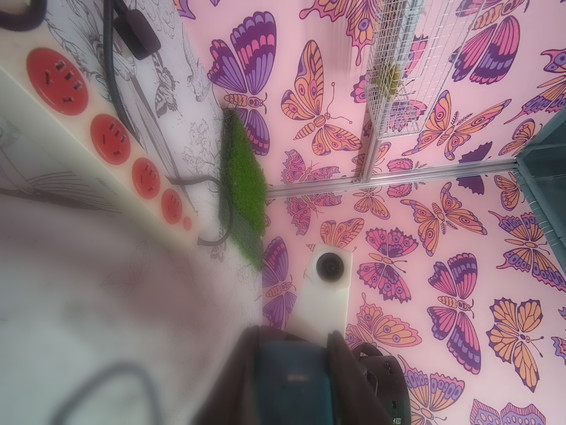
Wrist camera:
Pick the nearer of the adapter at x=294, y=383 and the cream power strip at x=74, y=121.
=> the adapter
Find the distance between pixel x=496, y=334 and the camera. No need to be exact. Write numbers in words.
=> sixty-four centimetres
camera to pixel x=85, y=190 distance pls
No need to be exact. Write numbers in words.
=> twenty centimetres
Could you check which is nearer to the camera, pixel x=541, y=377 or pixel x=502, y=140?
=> pixel x=541, y=377
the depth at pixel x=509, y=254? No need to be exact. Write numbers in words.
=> seventy-one centimetres
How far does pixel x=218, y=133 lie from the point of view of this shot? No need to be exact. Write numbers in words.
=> fifty-two centimetres
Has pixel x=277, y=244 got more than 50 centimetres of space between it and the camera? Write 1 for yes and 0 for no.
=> 1
